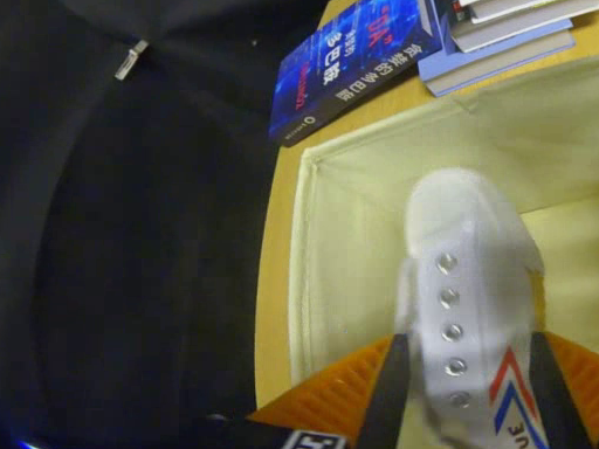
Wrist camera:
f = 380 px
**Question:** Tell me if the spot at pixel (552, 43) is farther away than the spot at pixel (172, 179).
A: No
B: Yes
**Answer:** A

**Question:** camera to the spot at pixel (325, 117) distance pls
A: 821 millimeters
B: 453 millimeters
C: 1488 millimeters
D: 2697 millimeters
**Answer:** B

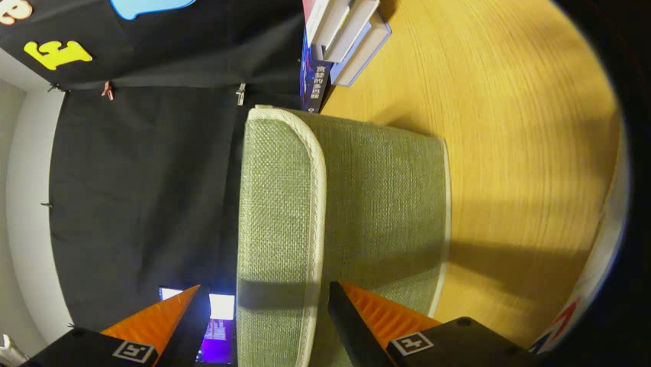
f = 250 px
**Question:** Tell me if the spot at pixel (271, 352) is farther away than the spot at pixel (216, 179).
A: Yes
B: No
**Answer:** B

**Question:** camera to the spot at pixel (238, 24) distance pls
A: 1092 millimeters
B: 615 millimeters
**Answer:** B

